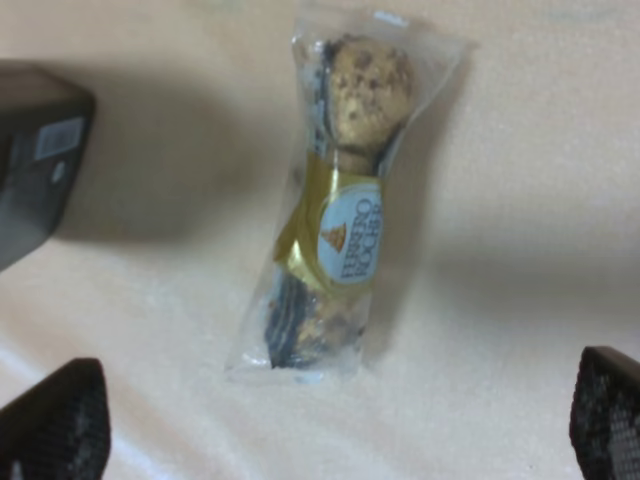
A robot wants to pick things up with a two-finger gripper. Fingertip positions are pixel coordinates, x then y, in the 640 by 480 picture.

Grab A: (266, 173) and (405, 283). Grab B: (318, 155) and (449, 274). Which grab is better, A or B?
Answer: A

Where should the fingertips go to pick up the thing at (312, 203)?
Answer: [[251, 208], [407, 239]]

